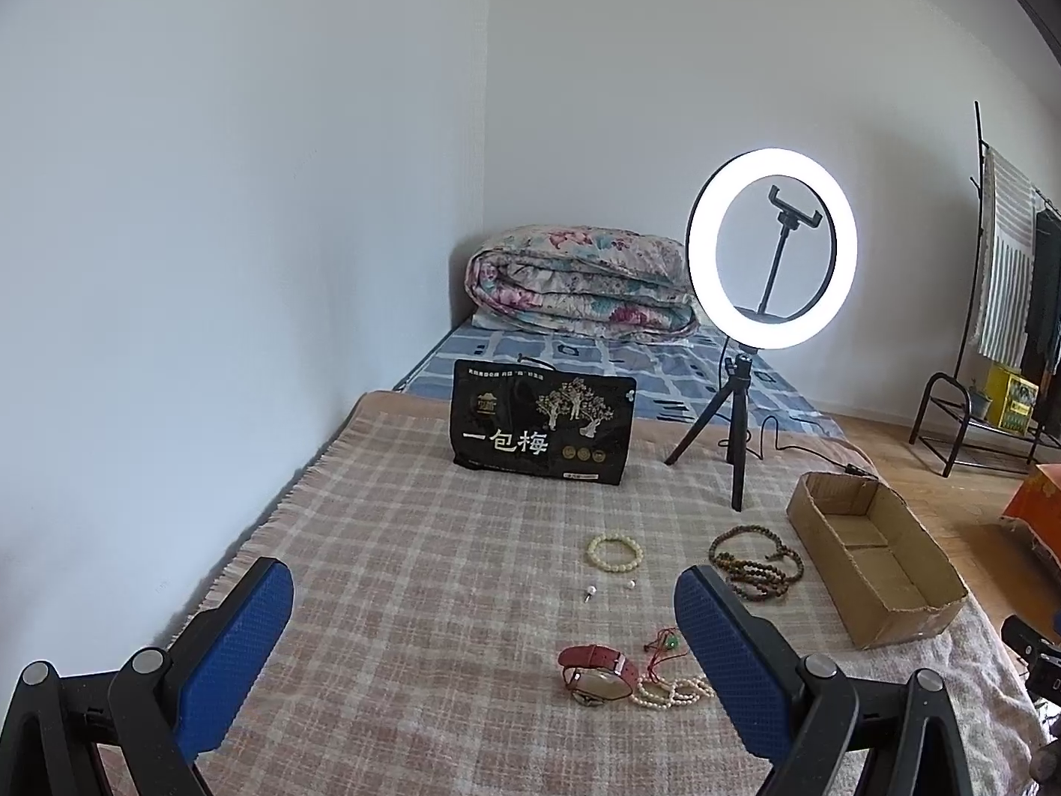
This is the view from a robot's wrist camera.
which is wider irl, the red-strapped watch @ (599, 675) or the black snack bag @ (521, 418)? black snack bag
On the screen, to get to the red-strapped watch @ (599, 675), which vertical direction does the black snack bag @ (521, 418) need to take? down
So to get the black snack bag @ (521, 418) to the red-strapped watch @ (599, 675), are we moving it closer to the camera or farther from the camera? closer
